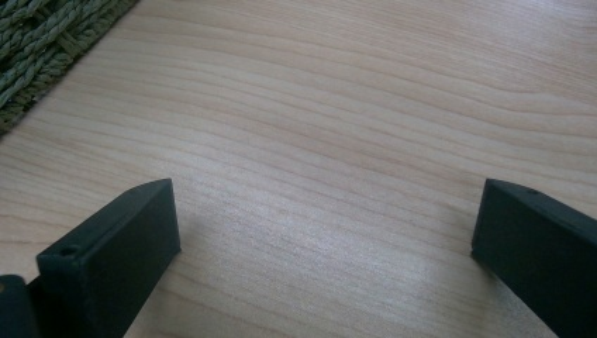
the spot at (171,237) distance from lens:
7.9 centimeters
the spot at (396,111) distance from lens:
12.0 centimeters
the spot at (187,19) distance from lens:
14.4 centimeters
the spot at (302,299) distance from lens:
9.0 centimeters
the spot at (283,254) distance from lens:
9.6 centimeters
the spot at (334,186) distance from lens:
10.6 centimeters
